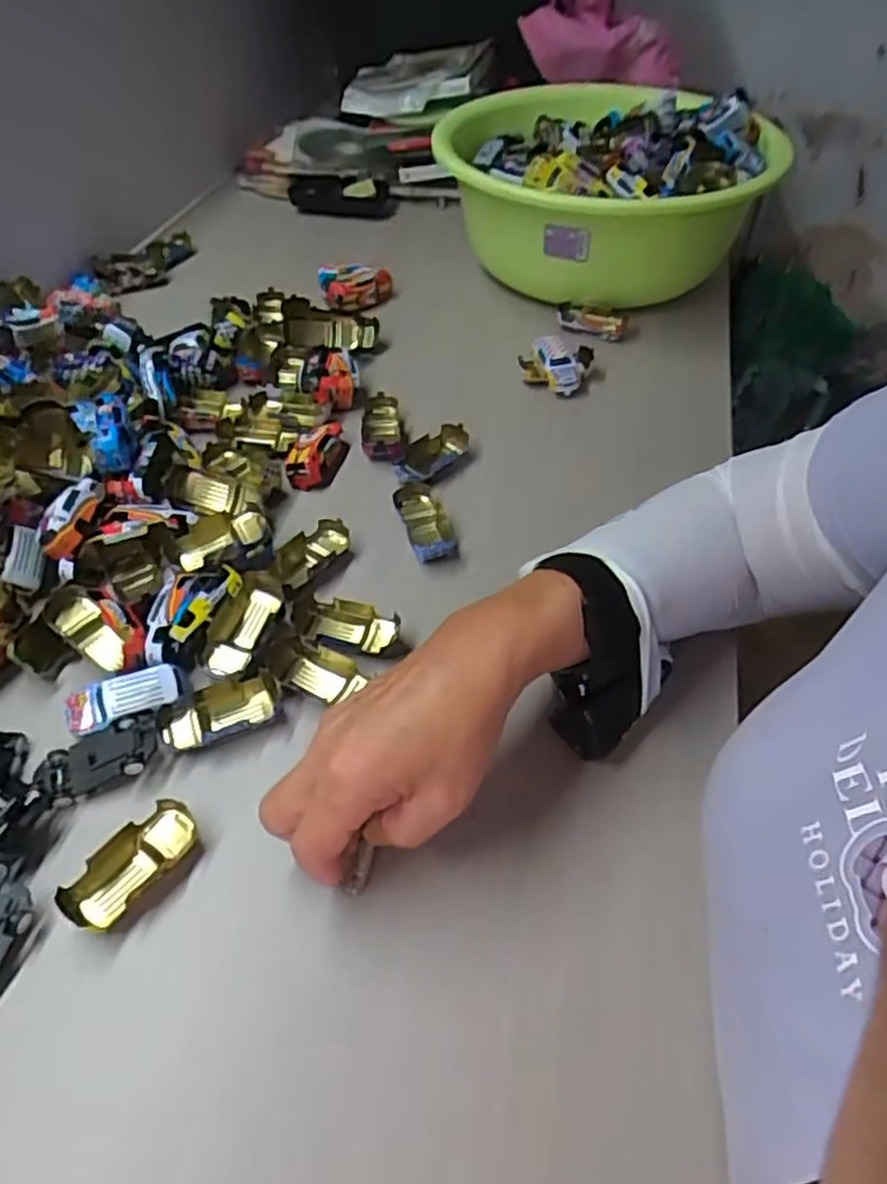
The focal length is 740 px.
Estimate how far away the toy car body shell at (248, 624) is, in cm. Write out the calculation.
Edges: (272, 575), (210, 675)
Physical span ≈ 7.0 cm
Span in the image = √((272 - 210)² + (675 - 575)²) = 118 px
Depth = focal length × physical span / span in the image = 740 × 7.0 / 118 = 43.9 cm
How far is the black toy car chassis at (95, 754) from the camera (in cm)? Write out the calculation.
Edges: (32, 787), (159, 733)
Physical span ≈ 7.1 cm
Span in the image = √((159 - 32)² + (787 - 733)²) = 138 px
Depth = focal length × physical span / span in the image = 740 × 7.1 / 138 = 38.1 cm
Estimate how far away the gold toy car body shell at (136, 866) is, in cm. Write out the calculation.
Edges: (70, 921), (190, 810)
Physical span ≈ 7.7 cm
Span in the image = √((190 - 70)² + (921 - 810)²) = 163 px
Depth = focal length × physical span / span in the image = 740 × 7.7 / 163 = 35.0 cm
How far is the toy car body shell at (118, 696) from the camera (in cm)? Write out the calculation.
Edges: (66, 718), (183, 675)
Physical span ≈ 6.7 cm
Span in the image = √((183 - 66)² + (718 - 675)²) = 125 px
Depth = focal length × physical span / span in the image = 740 × 6.7 / 125 = 39.7 cm
